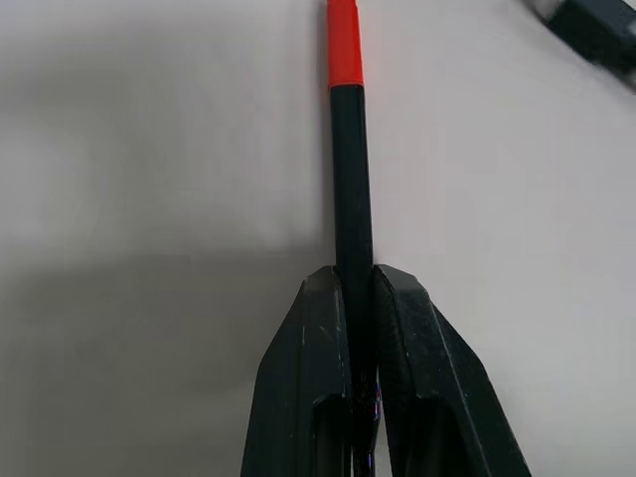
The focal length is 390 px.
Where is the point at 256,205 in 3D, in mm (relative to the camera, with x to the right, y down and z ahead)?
(-17, -9, 104)

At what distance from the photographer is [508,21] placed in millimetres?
120

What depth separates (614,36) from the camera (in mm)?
107

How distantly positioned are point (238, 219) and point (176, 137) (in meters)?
0.028

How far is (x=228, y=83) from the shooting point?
4.31 inches

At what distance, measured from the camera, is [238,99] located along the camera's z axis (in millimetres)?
109

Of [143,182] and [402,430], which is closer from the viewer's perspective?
[402,430]

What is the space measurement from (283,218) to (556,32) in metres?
0.099

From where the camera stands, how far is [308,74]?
111 millimetres

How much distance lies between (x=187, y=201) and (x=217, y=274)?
0.069ft

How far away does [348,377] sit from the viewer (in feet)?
0.204

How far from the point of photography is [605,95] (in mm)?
119

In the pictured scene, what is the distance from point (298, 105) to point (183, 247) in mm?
50

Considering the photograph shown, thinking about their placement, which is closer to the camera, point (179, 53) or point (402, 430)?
point (402, 430)

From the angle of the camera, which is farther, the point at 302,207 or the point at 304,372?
the point at 302,207

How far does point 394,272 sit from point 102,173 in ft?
0.259

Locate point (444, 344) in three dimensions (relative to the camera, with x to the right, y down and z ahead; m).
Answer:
(0.021, 0.018, 0.067)

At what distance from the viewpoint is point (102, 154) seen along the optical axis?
0.102 m

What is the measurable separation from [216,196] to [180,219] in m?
0.011

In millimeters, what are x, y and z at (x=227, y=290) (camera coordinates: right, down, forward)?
(-24, 13, 98)

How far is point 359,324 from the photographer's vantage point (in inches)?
3.56
